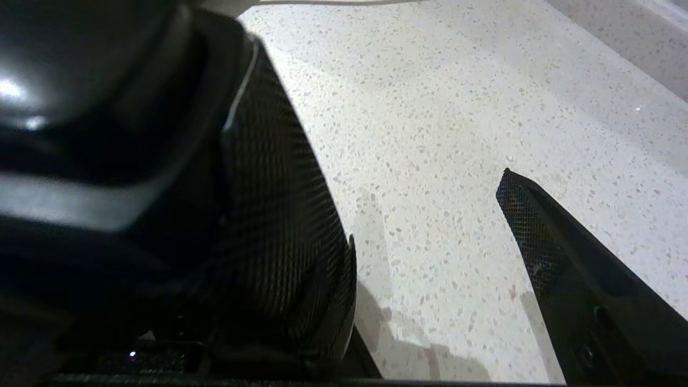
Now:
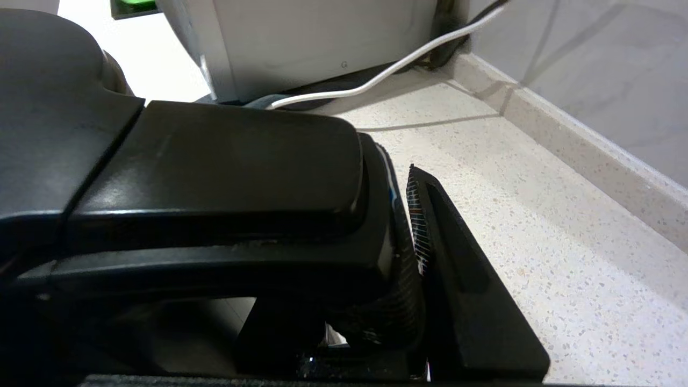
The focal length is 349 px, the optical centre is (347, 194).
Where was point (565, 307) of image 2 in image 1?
[613, 219]
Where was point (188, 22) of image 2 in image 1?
out of view
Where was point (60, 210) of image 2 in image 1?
out of view
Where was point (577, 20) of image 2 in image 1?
out of view
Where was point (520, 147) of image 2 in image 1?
[550, 26]
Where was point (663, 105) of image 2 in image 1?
out of view
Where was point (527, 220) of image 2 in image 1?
[562, 115]
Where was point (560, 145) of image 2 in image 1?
[605, 21]
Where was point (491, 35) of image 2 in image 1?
out of view
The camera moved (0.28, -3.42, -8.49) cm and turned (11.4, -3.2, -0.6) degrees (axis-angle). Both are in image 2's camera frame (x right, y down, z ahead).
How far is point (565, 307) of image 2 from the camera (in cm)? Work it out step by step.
In image 1: (613, 219)
Lens distortion: small
With the camera's turn undone = (613, 219) rotated by (-11.4, 3.2, 0.6) degrees = (655, 297)
Disparity in x = 655 − 565 = 90 px
Pixels from centre = 655 − 347 = 308 px
Depth = (focal length × move right − pixels from centre × move ahead) / disparity = (349 × 0.28 − 308 × (-8.49)) / 90 = (97.72 − (-2614.92)) / 90 = 2712.64 / 90 = 30.1 cm
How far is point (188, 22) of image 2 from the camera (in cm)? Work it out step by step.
In image 1: out of view, so can't triangulate
Estimated depth ≈ 36.0 cm
